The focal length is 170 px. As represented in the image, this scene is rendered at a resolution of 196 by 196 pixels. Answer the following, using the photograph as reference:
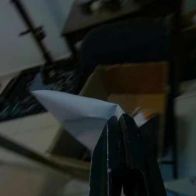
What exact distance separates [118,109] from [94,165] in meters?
0.048

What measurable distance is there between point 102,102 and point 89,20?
91.9 cm

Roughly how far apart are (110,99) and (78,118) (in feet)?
2.240

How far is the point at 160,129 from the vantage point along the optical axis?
47.4 cm

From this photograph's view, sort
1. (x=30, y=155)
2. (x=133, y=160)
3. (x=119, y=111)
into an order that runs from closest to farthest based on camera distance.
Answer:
(x=133, y=160) → (x=119, y=111) → (x=30, y=155)

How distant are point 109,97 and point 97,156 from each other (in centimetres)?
74.1

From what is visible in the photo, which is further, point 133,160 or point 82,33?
point 82,33

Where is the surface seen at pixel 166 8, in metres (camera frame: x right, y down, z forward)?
(0.347, -0.449, 0.811)

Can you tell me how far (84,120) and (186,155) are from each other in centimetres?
92.5

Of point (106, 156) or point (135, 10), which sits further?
point (135, 10)

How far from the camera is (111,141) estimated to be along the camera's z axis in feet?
0.258

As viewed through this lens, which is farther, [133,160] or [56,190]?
[56,190]

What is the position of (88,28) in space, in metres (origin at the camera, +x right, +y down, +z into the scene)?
(-0.049, -0.359, 0.857)

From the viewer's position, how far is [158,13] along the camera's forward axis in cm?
82.3

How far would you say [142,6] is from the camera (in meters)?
0.829

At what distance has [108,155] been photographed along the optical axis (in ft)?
0.234

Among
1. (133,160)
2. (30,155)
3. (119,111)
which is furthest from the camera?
(30,155)

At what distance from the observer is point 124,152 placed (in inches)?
2.88

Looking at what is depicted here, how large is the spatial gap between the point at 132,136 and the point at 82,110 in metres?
0.054

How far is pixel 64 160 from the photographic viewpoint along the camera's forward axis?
1.526ft

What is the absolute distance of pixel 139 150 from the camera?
73 mm

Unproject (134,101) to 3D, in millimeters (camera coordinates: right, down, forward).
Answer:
(168, 16, 747)

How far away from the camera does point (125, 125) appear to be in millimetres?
87
